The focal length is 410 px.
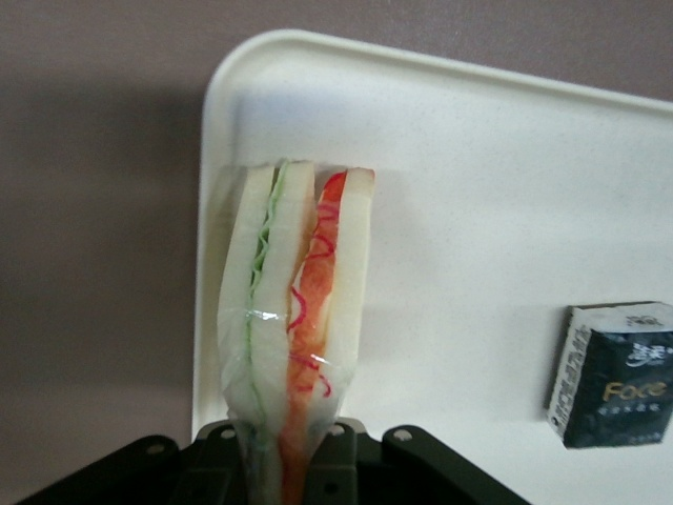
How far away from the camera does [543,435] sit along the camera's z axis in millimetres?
243

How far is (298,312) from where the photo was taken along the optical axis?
0.404 feet

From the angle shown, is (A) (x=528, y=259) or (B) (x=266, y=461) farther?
(A) (x=528, y=259)

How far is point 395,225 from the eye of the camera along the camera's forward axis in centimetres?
18.9

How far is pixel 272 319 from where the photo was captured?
123mm

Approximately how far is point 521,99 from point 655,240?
0.10 m

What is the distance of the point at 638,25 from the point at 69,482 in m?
0.24

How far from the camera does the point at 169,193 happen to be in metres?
0.18

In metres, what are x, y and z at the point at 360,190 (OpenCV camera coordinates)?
(0.008, -0.025, 0.151)

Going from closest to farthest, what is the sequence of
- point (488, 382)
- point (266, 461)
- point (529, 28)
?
1. point (266, 461)
2. point (529, 28)
3. point (488, 382)

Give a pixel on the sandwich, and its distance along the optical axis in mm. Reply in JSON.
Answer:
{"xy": [289, 337], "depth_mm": 120}

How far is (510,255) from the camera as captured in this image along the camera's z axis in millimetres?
198

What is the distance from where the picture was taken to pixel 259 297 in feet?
0.41

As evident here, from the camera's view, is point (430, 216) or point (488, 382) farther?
point (488, 382)

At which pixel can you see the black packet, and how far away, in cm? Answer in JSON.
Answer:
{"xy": [611, 374], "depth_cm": 19.0}

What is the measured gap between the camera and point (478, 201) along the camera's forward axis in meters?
0.19

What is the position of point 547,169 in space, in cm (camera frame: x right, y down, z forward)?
(9.5, -4.0, 18.5)

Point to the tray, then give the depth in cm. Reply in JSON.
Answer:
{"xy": [473, 188], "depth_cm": 18.5}

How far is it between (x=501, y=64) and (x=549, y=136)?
0.04 metres

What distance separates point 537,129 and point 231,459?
0.17 m
